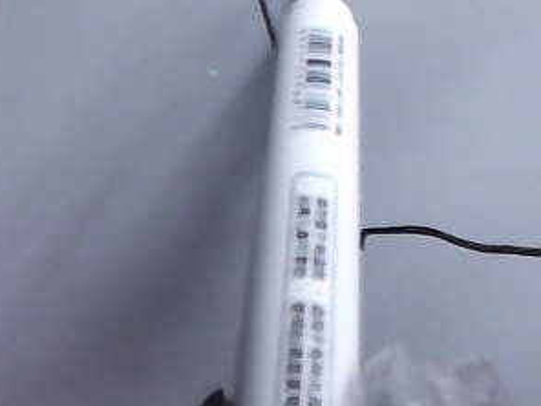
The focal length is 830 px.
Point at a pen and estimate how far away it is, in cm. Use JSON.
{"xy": [304, 253], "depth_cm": 10.5}
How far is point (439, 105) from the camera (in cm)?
16.6
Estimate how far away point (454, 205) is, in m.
0.172
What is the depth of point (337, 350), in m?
0.097
